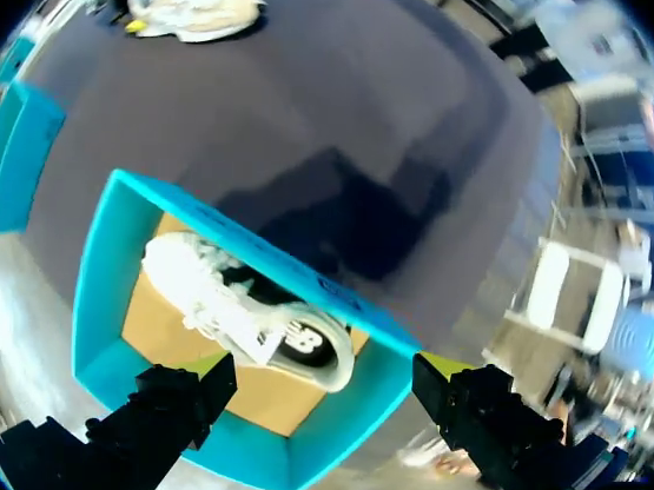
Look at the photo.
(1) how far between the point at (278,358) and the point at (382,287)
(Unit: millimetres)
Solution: approx 179 millimetres
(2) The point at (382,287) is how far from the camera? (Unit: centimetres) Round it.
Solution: Depth: 35 centimetres.
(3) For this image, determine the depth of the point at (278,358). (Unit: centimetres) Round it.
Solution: Somewhere near 26 centimetres.
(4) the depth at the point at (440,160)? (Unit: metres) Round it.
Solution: Close to 0.35 metres.
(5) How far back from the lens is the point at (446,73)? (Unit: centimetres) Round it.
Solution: About 34 centimetres.
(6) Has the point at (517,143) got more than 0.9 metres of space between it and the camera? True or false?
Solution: false
